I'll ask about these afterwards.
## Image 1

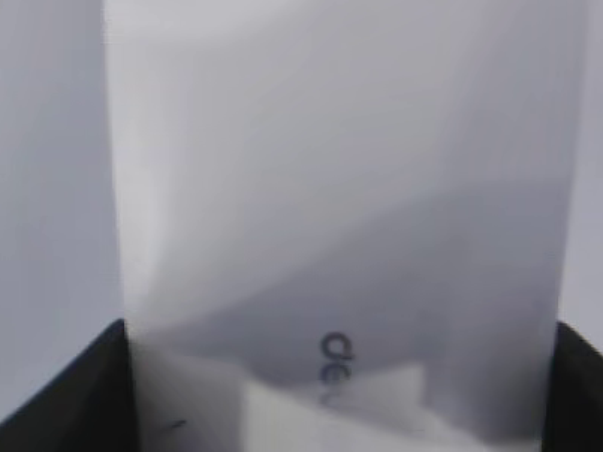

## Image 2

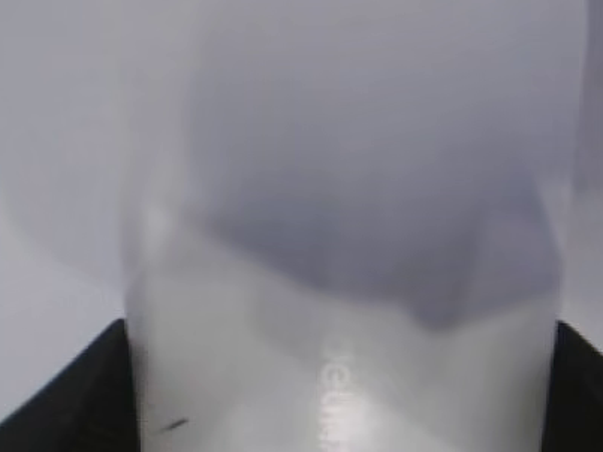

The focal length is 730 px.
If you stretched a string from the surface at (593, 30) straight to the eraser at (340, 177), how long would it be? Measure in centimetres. 11.8cm
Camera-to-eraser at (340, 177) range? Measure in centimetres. 9.8cm
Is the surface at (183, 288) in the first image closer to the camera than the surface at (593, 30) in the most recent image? yes
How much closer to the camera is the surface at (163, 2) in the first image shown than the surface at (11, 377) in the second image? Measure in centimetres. 10.4cm
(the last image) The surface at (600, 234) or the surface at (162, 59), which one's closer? the surface at (162, 59)
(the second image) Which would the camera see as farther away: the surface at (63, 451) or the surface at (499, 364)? the surface at (499, 364)
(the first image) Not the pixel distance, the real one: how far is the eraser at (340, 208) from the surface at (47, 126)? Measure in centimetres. 18.5cm
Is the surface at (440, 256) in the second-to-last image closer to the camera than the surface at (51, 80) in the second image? yes
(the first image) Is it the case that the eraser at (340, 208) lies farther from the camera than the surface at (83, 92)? no
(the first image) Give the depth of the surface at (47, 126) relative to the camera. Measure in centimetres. 25.6cm
